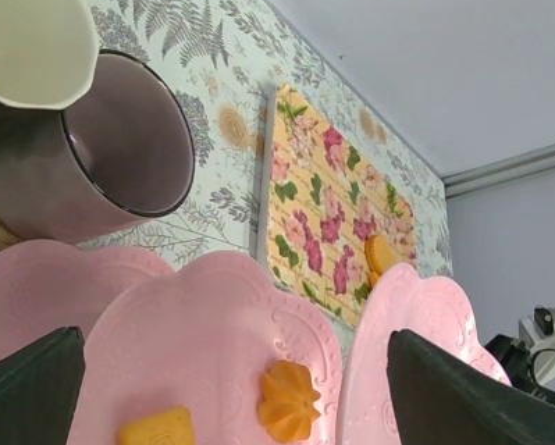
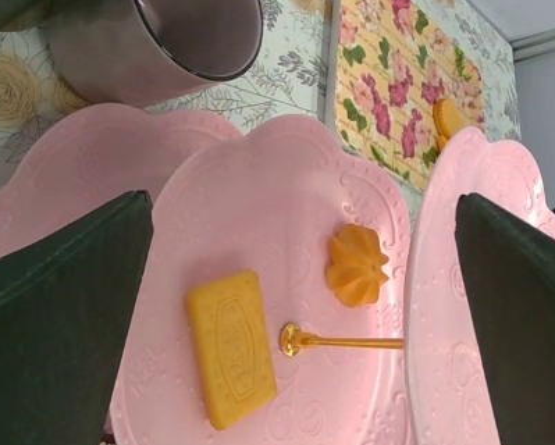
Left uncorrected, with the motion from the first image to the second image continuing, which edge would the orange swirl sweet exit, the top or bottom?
Top
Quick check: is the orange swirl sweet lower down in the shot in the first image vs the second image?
Yes
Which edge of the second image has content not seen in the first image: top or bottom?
Bottom
